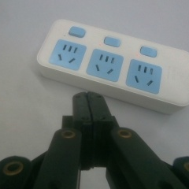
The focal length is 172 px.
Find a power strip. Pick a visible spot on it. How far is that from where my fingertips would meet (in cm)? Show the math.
Where the fingertips would meet: at (85, 104), depth ≈ 11.2 cm
Power strip: at (116, 74), depth ≈ 17.9 cm
Ahead = object depth - fingertip depth = 17.9 - 11.2 = 6.7 cm
Right of the fingertips ≈ 3.8 cm
Down from the fingertips ≈ -2.7 cm
Distance = sqrt(ahead^2 + right^2 + down^2) = sqrt(6.7^2 + 3.8^2 + (-2.7)^2) = 8.2 cm
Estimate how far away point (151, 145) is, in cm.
18.1
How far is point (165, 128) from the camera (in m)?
0.19
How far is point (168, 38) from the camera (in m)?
0.24
